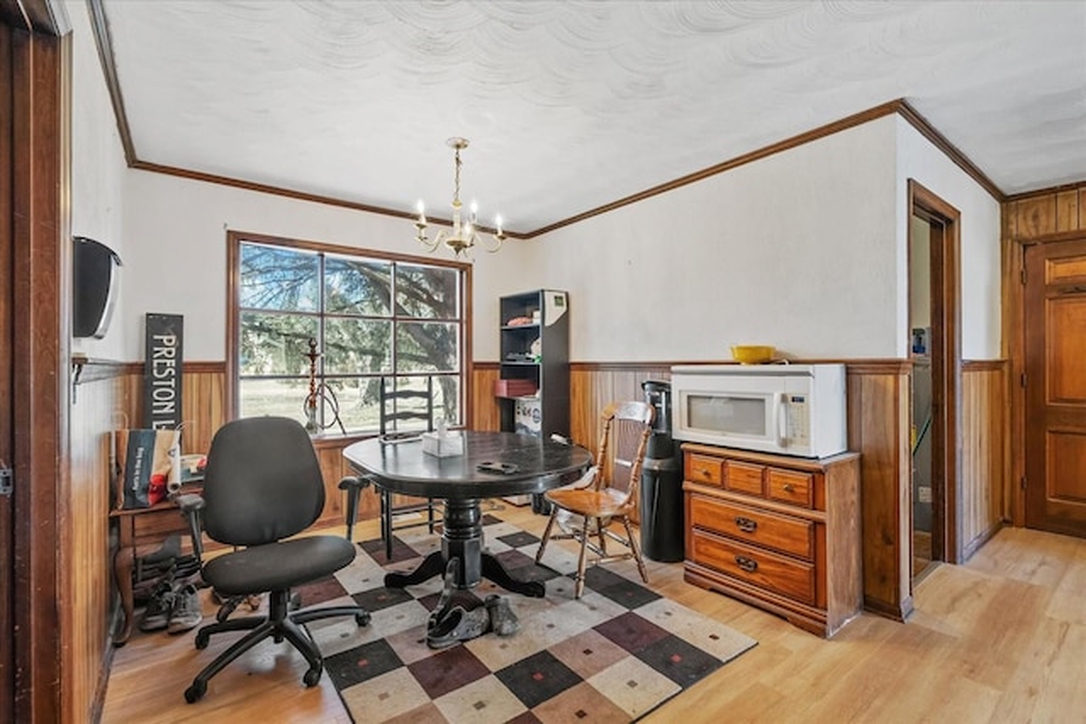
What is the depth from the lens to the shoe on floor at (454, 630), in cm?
232.4
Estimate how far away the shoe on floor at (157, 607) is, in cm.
250.8
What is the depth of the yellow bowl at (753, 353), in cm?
294.7
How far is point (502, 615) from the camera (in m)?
2.41
